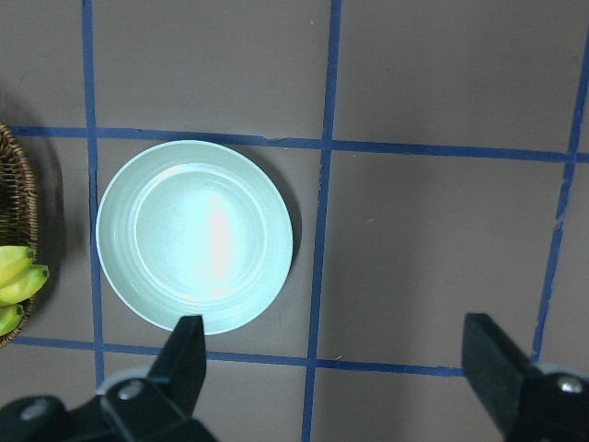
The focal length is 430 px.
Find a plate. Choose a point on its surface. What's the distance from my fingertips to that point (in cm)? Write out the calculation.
Where the fingertips would meet: pixel (332, 324), depth ≈ 15.9 cm
Plate: pixel (195, 229), depth ≈ 44.2 cm
Forward = object depth − fingertip depth = 44.2 − 15.9 = 28.3 cm
Right of the fingertips ≈ -12.0 cm
Down from the fingertips ≈ -2.8 cm
Straight-line distance = √(forward² + right² + down²) = √(28.3² + (-12.0)² + (-2.8)²) = 30.9 cm
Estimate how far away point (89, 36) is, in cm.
41.5
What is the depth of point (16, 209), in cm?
44.0
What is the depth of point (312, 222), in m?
0.44
